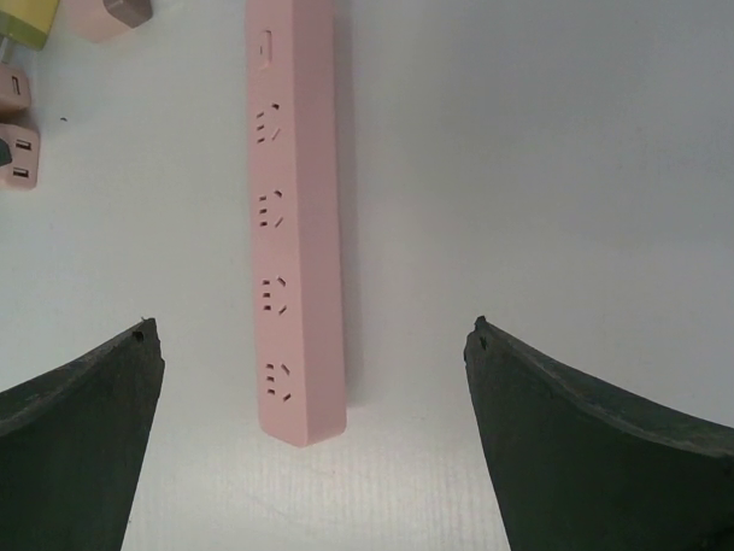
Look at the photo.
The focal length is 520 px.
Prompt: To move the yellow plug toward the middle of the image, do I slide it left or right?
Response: Right.

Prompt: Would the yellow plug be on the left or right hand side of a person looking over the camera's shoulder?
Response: Left.

